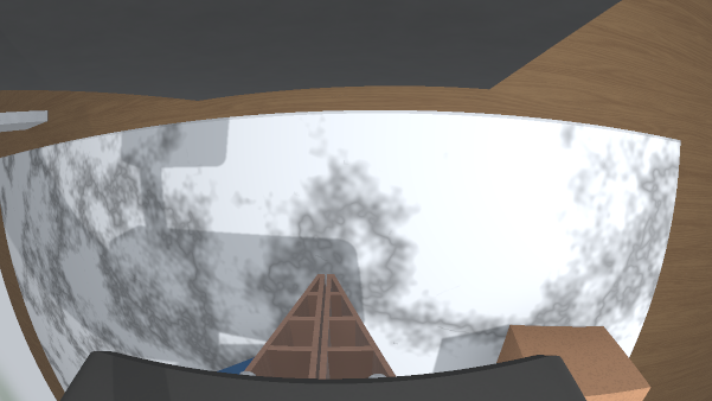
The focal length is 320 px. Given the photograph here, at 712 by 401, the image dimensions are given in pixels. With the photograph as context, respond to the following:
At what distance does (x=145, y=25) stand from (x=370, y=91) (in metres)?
0.671

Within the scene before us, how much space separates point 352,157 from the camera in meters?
0.184

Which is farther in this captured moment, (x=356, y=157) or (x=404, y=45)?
(x=404, y=45)

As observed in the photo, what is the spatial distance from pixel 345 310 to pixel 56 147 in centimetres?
38.2

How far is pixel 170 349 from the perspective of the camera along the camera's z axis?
0.256 metres

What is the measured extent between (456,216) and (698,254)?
1.438m

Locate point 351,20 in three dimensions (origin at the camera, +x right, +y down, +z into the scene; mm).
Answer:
(-5, -228, 356)

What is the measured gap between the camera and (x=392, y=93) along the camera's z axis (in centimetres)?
86.4

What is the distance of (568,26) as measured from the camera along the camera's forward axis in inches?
11.19

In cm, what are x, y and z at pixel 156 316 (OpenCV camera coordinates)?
(-19.3, 11.2, 25.0)

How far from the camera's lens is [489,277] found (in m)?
0.182

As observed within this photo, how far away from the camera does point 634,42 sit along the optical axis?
65.8 centimetres

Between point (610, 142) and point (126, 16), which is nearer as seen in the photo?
point (610, 142)

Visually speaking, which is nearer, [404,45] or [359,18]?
[359,18]

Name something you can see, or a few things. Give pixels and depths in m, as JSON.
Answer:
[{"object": "box", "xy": [585, 362], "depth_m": 0.136}]

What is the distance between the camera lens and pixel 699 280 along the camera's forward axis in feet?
2.370

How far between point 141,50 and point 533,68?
3.114ft

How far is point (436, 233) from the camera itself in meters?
0.183
